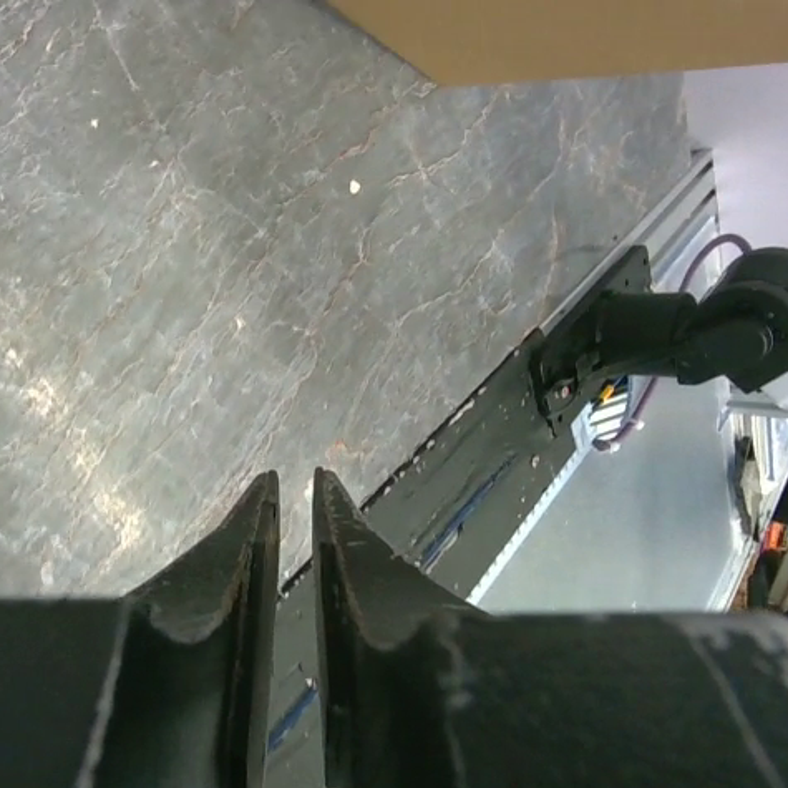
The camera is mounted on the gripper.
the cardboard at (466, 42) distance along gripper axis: 24.7 cm
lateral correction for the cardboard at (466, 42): Right
